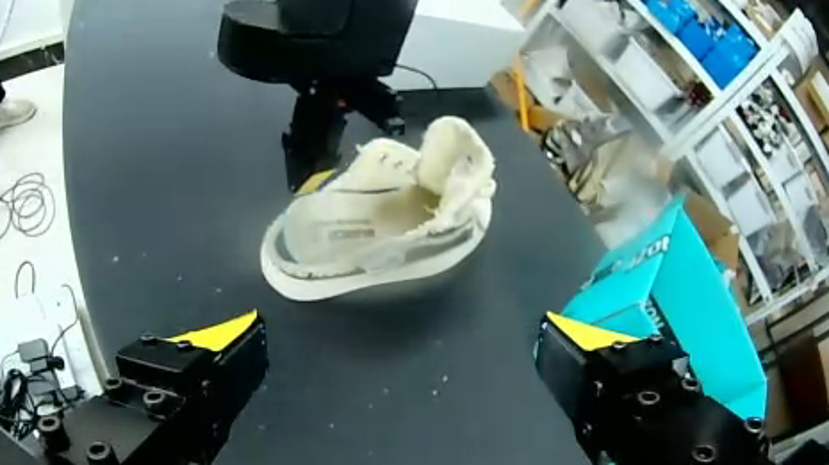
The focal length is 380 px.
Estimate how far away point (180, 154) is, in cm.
33.9
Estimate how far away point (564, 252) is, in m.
0.524
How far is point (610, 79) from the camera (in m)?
2.118
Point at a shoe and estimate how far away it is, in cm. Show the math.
Location: (407, 211)
Edges: (358, 156), (398, 280)
Span in the image = sqrt((398 - 358)^2 + (280 - 156)^2) = 130 px
Actual span ≈ 11.6 cm
Depth = focal length * actual span / span in the image = 380 * 11.6 / 130 = 33.9 cm
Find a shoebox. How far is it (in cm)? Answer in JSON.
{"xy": [660, 284], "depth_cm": 50.3}
